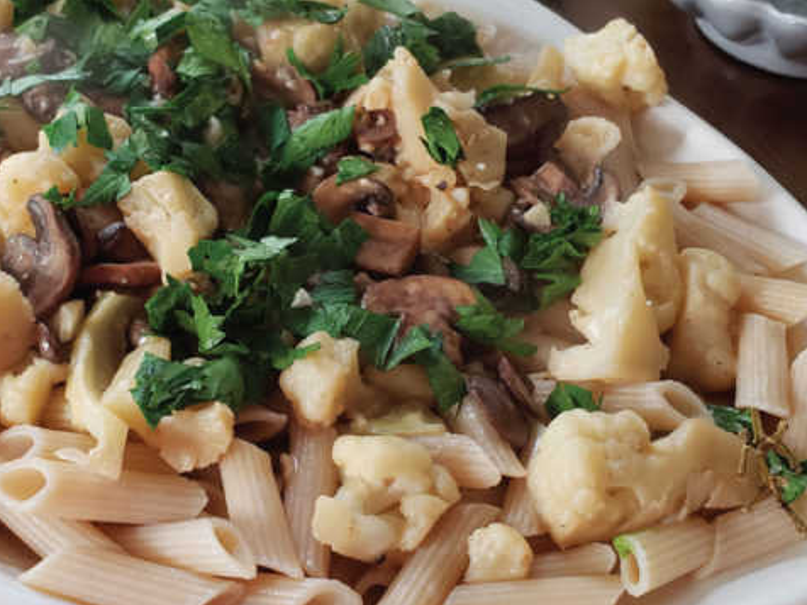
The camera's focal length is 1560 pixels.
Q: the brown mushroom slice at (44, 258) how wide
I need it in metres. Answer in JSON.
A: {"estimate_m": 0.020}
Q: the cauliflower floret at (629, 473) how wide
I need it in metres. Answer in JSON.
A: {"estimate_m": 0.029}
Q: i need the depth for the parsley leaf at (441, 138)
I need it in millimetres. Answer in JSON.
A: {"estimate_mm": 426}
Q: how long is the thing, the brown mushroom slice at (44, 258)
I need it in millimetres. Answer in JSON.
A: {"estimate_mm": 31}
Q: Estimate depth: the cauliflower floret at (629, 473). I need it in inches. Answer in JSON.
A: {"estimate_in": 14.8}
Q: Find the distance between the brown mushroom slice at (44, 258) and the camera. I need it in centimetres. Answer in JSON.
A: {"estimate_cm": 39.5}
